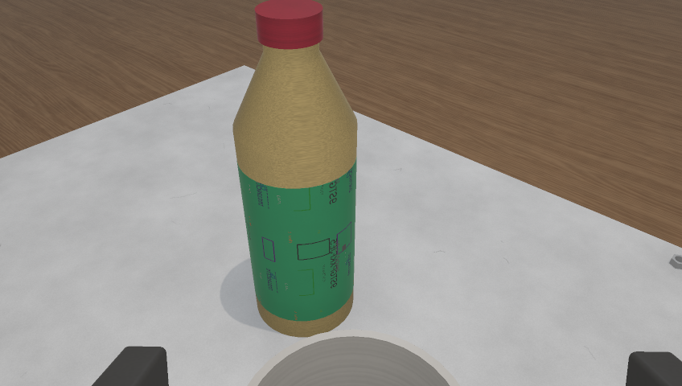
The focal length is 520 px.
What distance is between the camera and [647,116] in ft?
6.24

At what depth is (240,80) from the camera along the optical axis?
0.61 meters

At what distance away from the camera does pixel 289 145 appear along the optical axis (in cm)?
23.8

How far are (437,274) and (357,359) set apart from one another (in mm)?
183

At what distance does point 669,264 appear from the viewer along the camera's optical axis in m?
0.37

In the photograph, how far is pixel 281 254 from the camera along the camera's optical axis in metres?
0.28

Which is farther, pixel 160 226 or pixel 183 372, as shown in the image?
pixel 160 226

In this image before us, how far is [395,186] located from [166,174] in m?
0.20

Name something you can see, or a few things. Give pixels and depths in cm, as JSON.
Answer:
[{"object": "bottle", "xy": [297, 174], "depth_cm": 24.5}, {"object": "nut", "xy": [676, 261], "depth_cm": 36.3}]

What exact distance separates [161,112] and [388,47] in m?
2.02

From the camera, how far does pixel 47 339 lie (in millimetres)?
315

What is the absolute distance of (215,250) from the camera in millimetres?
378

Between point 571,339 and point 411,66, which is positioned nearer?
point 571,339

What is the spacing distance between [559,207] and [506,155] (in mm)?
1323

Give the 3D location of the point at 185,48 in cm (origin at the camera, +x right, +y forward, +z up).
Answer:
(-72.1, 241.6, 66.9)

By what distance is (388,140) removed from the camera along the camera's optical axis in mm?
503

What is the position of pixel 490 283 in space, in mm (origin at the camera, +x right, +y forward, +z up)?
(101, 353, -61)

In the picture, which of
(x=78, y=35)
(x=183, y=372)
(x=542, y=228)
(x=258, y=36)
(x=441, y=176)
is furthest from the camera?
(x=78, y=35)
